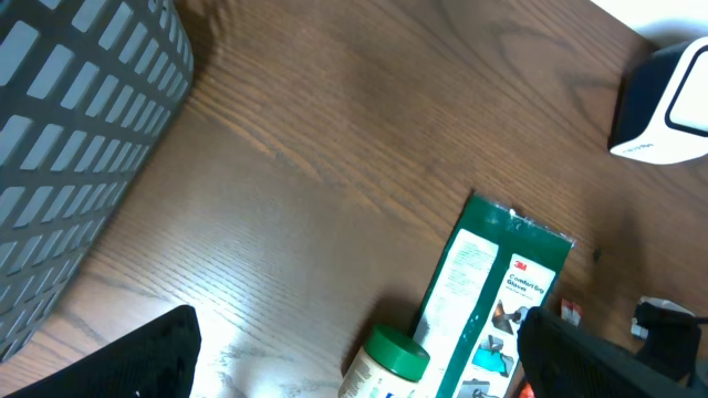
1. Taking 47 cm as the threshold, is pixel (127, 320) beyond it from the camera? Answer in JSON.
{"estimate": false}
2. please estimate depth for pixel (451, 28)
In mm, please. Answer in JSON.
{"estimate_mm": 409}
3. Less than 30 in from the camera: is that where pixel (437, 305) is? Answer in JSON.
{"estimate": true}
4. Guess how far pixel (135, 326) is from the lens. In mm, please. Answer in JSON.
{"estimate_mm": 363}
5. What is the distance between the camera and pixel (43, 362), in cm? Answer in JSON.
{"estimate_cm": 35.1}
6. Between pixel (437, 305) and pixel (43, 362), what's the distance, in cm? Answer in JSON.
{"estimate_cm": 40.3}
